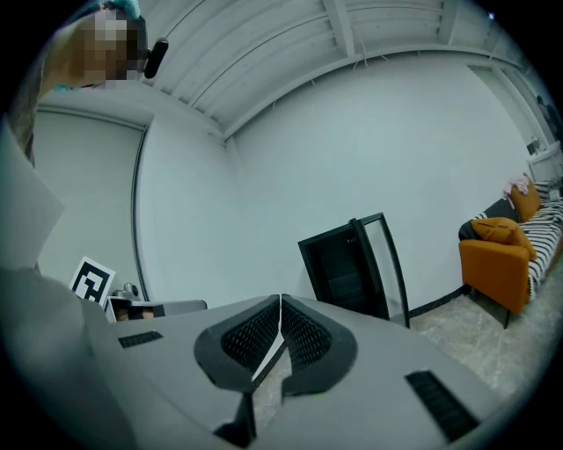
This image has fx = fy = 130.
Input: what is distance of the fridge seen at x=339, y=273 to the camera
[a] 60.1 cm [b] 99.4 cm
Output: b
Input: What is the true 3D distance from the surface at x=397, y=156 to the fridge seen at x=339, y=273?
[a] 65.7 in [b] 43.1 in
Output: b
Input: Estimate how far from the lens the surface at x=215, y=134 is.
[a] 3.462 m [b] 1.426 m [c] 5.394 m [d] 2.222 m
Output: b
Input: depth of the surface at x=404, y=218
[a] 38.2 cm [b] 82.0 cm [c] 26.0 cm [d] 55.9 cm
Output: b
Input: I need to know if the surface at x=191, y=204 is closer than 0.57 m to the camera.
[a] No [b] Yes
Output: a
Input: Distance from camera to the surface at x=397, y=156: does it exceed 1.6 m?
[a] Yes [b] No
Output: b
